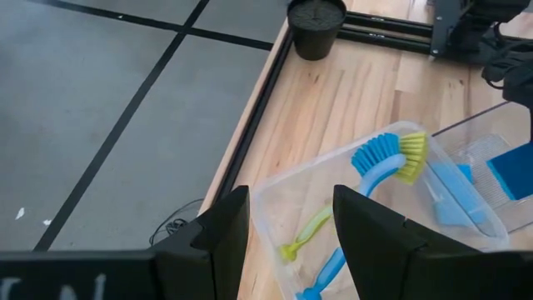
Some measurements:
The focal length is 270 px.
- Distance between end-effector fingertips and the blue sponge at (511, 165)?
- 41 cm
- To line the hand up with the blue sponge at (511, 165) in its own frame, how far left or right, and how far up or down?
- 32 cm right, then 8 cm down
